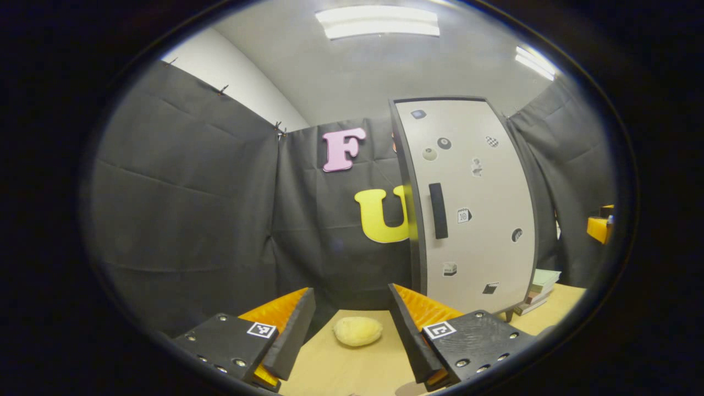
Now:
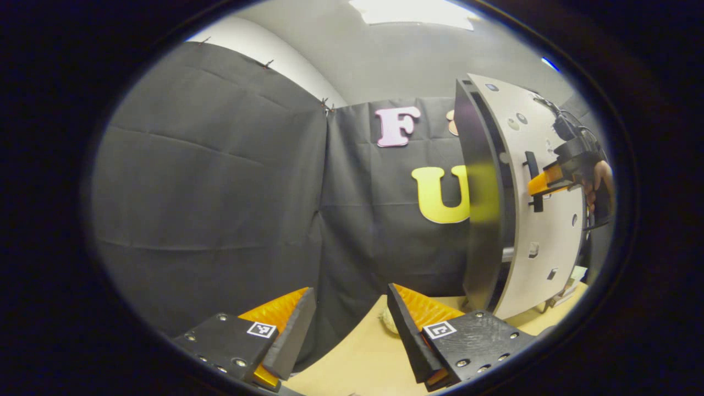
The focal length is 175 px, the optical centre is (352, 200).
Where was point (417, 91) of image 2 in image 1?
[381, 105]
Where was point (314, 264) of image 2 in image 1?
[273, 285]
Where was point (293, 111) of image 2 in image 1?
[246, 140]
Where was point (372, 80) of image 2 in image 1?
[336, 97]
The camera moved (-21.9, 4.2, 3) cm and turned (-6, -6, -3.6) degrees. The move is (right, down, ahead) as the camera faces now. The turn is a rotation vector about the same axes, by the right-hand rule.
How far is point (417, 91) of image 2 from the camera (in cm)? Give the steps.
Same point in image 1: (381, 105)
Lens distortion: too large to triangulate
Estimated depth ≈ 228.9 cm
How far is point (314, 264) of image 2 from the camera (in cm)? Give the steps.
Same point in image 1: (273, 285)
Lens distortion: too large to triangulate
Estimated depth ≈ 110.0 cm
